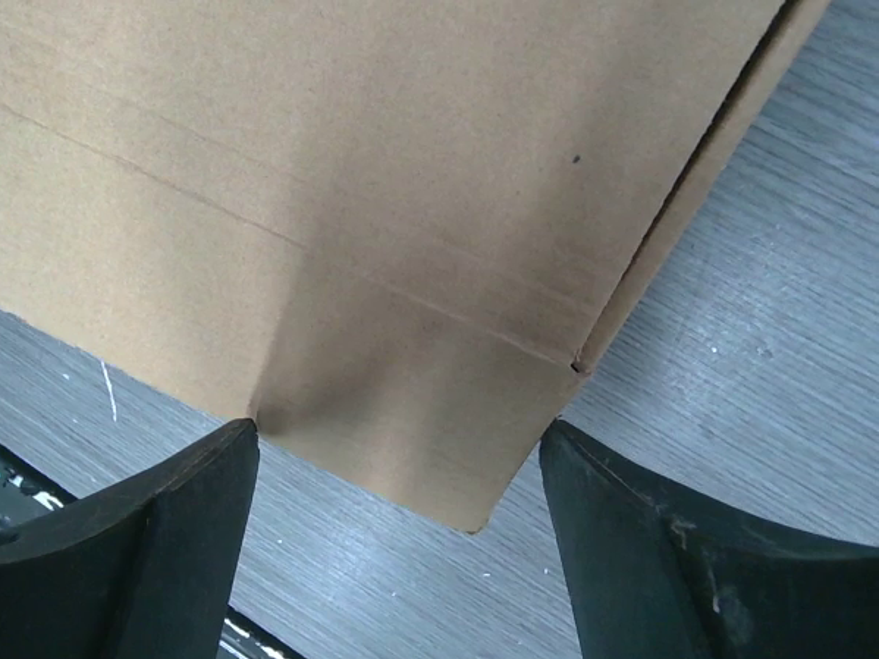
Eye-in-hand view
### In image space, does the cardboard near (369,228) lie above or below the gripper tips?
above

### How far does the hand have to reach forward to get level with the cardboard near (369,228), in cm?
1.6 centimetres

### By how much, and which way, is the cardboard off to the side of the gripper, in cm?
left by 0.5 centimetres

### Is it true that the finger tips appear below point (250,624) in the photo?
no

